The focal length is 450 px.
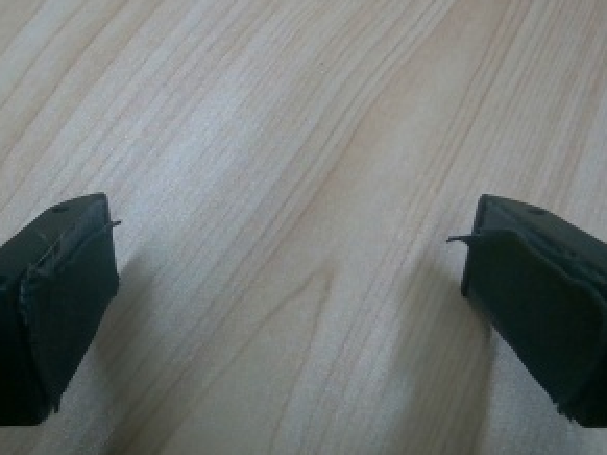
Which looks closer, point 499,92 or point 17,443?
point 17,443

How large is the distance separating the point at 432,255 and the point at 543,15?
0.093m

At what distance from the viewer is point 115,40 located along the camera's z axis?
0.421ft

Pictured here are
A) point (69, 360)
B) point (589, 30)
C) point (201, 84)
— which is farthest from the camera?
point (589, 30)

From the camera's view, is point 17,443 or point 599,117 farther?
point 599,117

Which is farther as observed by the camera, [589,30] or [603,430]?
[589,30]

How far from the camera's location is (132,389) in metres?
0.090

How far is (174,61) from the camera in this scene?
0.416 ft

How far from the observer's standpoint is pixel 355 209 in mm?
113

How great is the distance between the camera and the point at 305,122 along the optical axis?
4.81 inches

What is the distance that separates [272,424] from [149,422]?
0.025 meters

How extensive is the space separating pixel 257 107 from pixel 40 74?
63mm

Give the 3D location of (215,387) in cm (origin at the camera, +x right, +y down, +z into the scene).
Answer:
(-1.8, 3.3, 9.2)

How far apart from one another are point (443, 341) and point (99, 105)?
10.5 cm

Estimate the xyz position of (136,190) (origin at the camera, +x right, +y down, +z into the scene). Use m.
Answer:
(-0.041, -0.009, 0.108)

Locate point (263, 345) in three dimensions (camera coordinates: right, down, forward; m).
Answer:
(-0.009, 0.025, 0.097)

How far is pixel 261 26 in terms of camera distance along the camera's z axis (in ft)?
0.445

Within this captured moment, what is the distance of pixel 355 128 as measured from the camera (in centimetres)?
12.3

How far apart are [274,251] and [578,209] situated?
77mm

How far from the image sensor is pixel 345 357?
98 mm

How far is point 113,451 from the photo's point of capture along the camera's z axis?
0.278ft

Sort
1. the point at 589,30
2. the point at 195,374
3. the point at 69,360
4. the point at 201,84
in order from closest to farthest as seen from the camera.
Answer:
1. the point at 69,360
2. the point at 195,374
3. the point at 201,84
4. the point at 589,30
